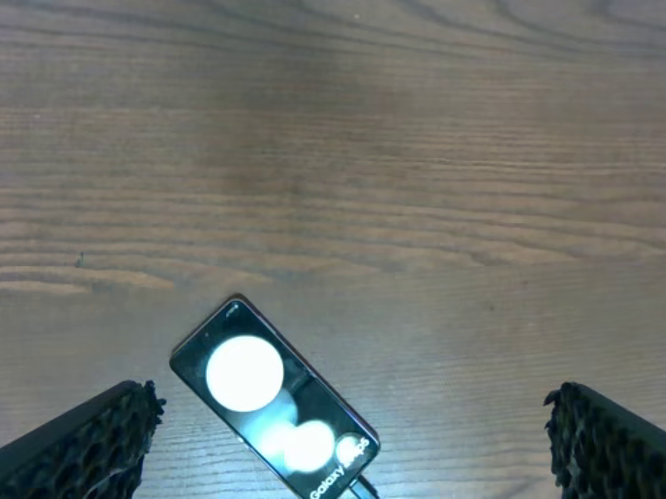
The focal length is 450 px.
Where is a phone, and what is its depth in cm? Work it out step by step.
Location: (235, 361)
Edge pixels: (240, 440), (313, 370)
Apparent span = √((313 - 240)² + (440 - 370)²) = 101 px
True span ≈ 7.3 cm
Distance from the camera = focal length × true span / apparent span = 450 × 7.3 / 101 = 32.5 cm
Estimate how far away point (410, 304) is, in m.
0.371
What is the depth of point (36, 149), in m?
0.334
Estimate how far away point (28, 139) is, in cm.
33.4
